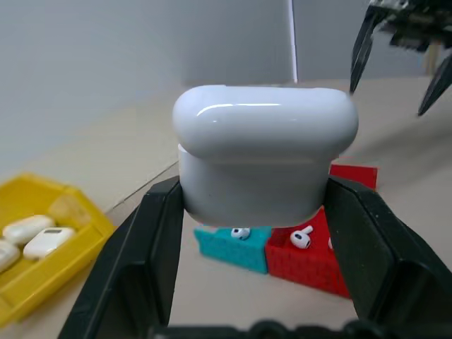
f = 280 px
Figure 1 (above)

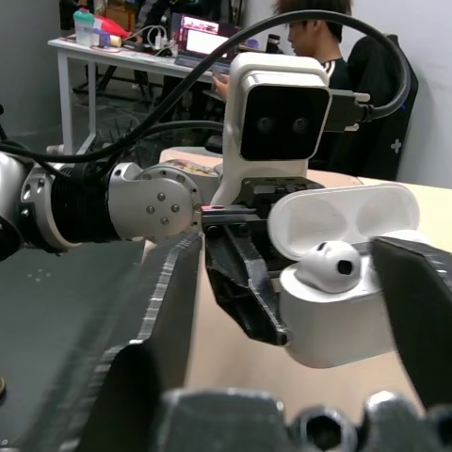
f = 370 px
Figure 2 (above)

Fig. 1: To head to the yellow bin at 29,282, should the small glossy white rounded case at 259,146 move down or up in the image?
down
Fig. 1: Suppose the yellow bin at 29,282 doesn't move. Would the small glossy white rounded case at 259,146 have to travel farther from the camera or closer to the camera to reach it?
farther
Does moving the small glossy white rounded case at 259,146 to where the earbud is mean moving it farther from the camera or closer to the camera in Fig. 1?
farther
